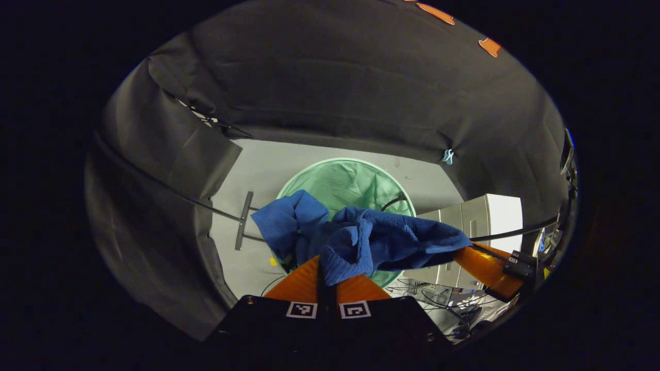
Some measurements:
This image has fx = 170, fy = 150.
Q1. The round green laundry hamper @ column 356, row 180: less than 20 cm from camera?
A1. no

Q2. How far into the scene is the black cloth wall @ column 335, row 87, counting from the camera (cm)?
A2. 53.9 cm

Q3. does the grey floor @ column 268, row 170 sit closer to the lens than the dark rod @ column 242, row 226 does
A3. no

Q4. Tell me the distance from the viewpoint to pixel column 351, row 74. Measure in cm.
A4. 46.8 cm

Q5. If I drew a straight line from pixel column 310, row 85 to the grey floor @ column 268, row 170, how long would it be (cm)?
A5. 52.9 cm

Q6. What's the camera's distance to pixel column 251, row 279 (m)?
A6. 0.609 m

